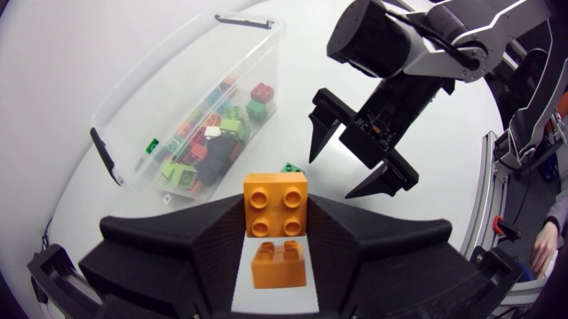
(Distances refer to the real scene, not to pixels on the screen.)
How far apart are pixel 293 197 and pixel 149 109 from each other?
314 millimetres

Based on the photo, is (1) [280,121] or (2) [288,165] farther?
(1) [280,121]

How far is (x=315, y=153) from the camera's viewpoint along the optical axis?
0.873ft

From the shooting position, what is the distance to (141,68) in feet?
0.822

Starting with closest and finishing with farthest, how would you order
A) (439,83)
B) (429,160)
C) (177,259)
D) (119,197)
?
(177,259), (439,83), (429,160), (119,197)

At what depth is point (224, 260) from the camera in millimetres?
64

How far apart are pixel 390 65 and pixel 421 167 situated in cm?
24.5

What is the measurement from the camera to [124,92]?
0.791 feet

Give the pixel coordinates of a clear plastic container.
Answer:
(156, 72)

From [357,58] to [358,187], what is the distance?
165 millimetres

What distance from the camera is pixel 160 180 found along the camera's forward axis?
0.634ft

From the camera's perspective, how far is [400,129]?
16.4 cm

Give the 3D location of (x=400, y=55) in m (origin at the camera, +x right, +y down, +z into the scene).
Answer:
(0.104, -0.074, 0.132)

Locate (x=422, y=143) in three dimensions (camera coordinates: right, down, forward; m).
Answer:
(0.281, -0.001, 0.310)

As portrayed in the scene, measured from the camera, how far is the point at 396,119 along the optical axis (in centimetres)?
16.5

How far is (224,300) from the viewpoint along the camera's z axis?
0.061 m

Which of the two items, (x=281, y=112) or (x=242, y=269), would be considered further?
(x=281, y=112)

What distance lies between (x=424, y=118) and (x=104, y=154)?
0.531m

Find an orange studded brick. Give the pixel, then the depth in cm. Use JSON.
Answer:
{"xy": [276, 206], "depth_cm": 9.1}
